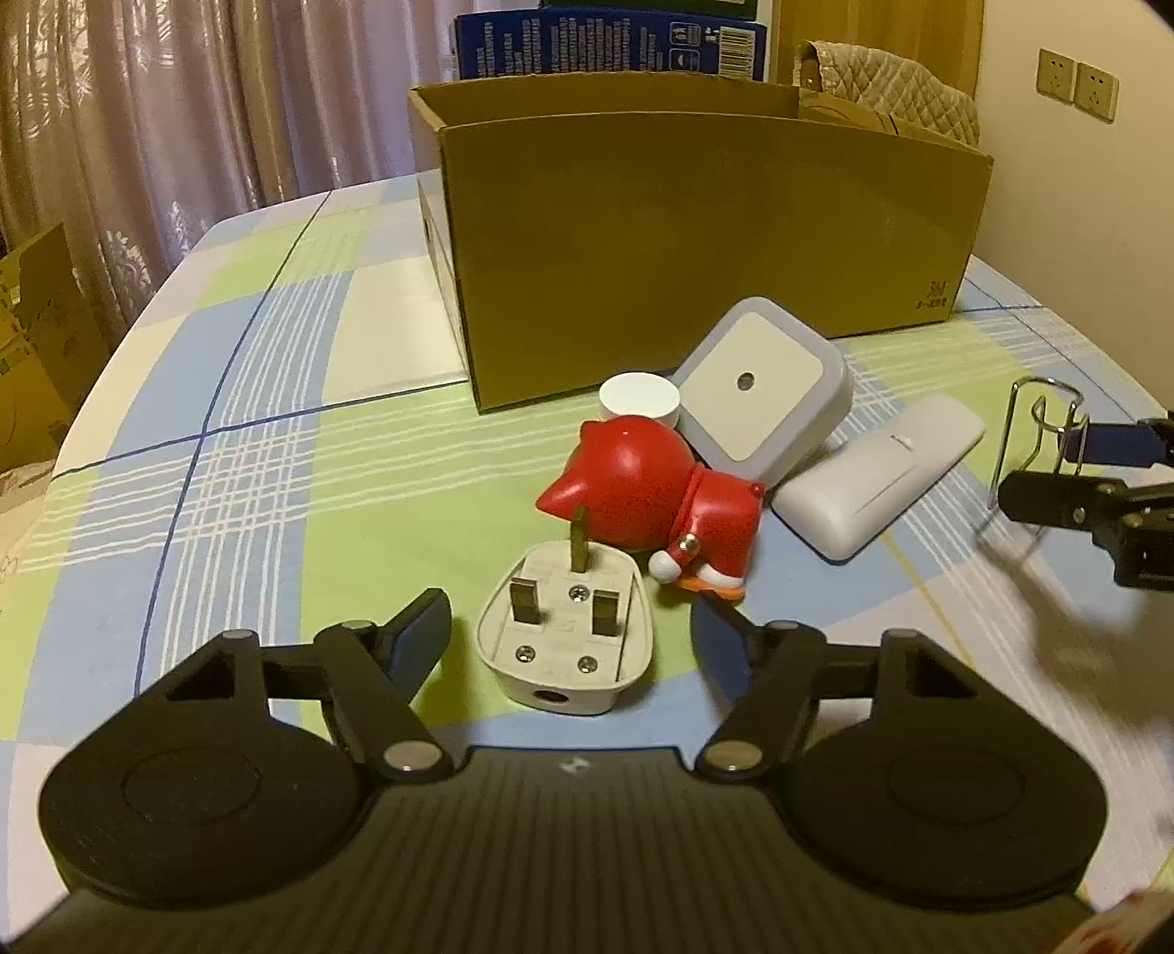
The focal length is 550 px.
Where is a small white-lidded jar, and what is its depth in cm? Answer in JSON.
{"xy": [639, 397], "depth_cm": 20.4}
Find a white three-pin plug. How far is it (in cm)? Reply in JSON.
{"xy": [569, 639], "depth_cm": 14.4}
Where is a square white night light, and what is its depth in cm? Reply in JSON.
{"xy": [764, 386], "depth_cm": 19.3}
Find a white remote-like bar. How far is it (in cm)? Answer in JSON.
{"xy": [881, 474], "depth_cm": 18.8}
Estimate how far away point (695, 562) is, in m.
0.168
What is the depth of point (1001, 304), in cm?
34.9
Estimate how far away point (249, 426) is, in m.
0.247
